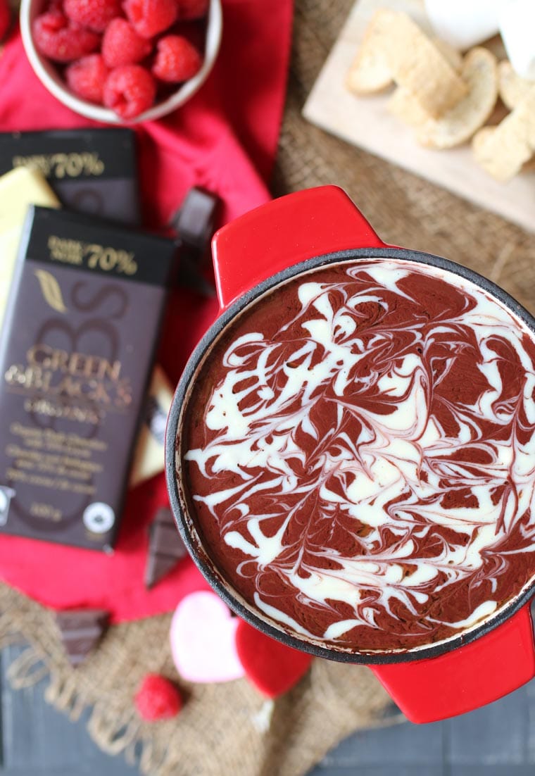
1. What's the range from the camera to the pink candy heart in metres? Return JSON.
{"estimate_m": 0.564}
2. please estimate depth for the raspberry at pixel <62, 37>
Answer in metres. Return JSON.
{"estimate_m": 0.502}
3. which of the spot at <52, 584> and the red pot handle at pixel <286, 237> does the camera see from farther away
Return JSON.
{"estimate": "spot at <52, 584>"}
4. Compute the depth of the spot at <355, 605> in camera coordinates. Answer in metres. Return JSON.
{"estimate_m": 0.424}
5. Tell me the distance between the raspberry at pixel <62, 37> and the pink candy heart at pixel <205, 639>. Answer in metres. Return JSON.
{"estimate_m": 0.291}
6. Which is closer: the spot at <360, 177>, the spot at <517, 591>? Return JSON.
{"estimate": "spot at <517, 591>"}
